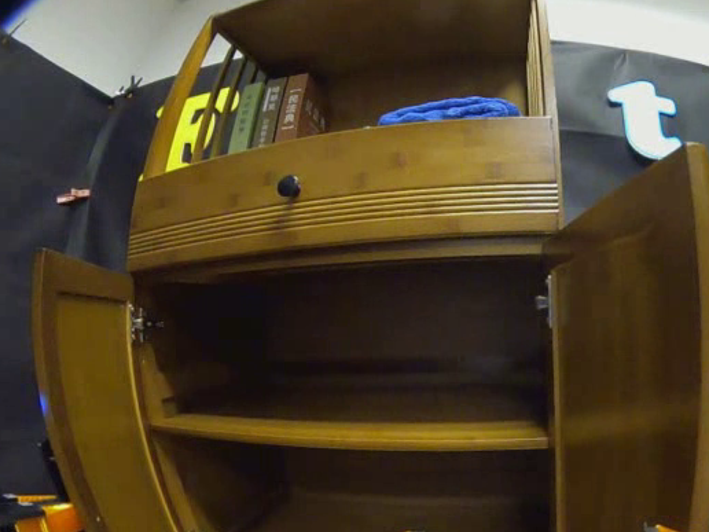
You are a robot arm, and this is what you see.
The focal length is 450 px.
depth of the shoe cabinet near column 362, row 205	46.8cm
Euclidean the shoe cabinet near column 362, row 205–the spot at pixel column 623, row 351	32.3cm
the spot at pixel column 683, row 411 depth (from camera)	12.9cm
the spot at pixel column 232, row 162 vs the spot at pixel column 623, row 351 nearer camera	the spot at pixel column 623, row 351
